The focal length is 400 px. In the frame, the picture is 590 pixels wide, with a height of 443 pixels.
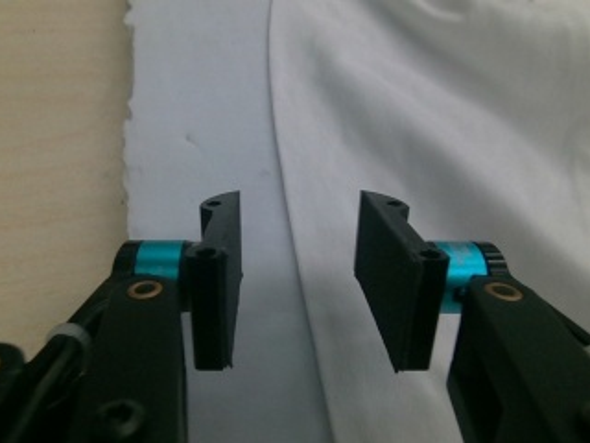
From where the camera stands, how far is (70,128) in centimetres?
17.6

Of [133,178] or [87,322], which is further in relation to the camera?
[133,178]

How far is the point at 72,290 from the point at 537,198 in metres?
0.173

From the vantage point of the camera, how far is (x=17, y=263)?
0.141m

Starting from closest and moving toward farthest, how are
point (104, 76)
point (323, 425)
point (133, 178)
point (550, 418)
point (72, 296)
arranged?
point (550, 418) → point (323, 425) → point (72, 296) → point (133, 178) → point (104, 76)

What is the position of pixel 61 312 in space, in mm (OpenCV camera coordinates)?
(-83, 32, 135)

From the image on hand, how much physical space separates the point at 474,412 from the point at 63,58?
0.230m

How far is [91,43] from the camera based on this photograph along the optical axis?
207 mm

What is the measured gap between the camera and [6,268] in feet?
0.459

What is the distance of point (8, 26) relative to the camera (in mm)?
207

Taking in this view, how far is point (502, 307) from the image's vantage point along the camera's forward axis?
0.231 feet

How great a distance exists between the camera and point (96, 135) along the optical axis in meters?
0.176

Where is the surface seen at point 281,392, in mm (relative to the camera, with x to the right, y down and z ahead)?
(-5, 55, 130)

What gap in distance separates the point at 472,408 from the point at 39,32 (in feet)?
0.837

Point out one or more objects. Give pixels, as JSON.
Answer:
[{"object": "mat", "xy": [196, 111]}]

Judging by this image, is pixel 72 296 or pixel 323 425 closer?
pixel 323 425

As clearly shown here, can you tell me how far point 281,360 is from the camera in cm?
13.5

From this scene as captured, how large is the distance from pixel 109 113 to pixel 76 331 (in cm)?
14.8
